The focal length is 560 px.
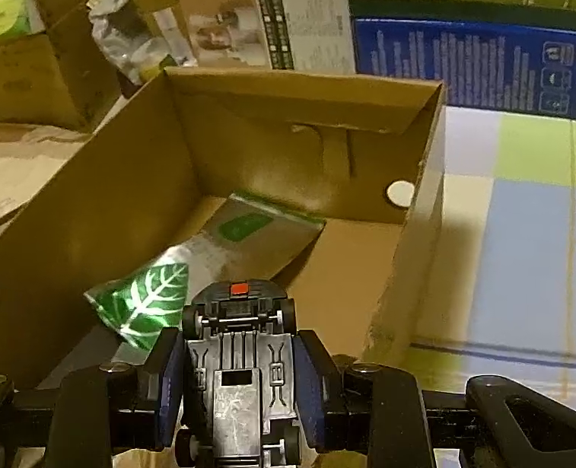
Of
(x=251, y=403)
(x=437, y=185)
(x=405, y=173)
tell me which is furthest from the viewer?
(x=405, y=173)

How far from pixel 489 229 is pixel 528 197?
0.168ft

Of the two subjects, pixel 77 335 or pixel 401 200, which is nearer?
pixel 77 335

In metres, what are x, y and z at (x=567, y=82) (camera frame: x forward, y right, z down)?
(0.472, 0.262, -0.136)

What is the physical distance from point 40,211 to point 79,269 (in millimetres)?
55

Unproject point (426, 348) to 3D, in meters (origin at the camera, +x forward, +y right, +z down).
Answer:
(0.357, 0.090, 0.074)

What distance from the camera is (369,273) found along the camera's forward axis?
15.98 inches

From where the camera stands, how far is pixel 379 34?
51.0 cm

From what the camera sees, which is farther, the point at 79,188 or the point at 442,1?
the point at 442,1

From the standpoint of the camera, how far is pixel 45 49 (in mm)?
1058

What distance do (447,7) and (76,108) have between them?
36.62 inches

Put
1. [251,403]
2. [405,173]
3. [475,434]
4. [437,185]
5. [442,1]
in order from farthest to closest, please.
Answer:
[442,1] > [405,173] > [437,185] > [251,403] > [475,434]

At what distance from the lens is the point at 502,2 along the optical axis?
0.447 m

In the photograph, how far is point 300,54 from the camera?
22.31 inches

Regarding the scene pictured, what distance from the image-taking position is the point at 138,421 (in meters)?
0.092

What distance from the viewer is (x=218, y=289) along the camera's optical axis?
0.146 metres

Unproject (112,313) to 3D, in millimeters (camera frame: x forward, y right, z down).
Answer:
(330, -105, 49)

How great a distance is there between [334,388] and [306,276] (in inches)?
12.30

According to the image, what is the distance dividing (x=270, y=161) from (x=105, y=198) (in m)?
0.131

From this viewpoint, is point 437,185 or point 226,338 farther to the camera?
point 437,185

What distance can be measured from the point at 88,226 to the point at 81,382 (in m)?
0.292

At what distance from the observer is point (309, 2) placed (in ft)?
1.704

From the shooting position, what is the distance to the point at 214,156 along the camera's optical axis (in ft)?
1.487
